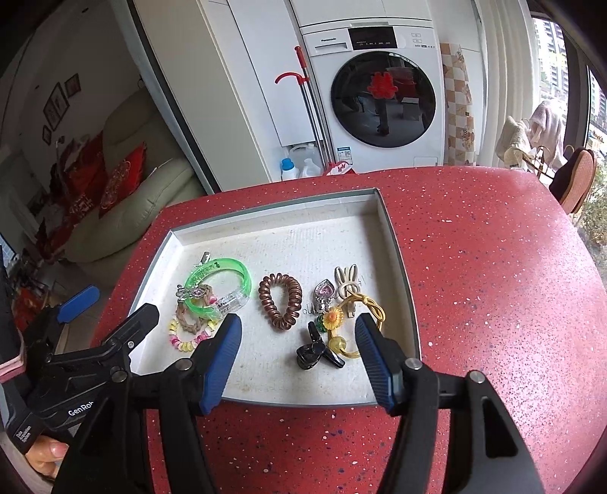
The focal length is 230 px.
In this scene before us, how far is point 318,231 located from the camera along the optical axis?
0.27 metres

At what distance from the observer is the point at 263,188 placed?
1.250 ft

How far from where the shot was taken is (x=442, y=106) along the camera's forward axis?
2.522 feet

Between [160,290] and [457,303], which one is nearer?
[457,303]

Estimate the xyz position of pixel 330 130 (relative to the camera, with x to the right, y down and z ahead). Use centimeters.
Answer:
(16.2, -62.5, 100.1)

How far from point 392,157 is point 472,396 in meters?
1.23

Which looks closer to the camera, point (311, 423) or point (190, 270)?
point (311, 423)

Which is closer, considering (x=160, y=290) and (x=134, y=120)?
(x=160, y=290)

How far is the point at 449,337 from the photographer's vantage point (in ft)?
0.51

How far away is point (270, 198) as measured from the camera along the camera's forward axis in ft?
1.17

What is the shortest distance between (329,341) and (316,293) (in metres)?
0.05

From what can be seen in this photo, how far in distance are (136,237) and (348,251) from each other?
96.3cm

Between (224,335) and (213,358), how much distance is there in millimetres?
17

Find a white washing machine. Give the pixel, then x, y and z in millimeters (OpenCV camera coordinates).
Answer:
[382,92], at (382, -746, 795)

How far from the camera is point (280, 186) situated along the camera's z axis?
36.8 cm

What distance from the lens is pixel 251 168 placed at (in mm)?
943

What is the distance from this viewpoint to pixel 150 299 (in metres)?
0.26

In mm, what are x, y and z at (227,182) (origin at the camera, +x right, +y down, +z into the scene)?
(-325, -359, 1020)
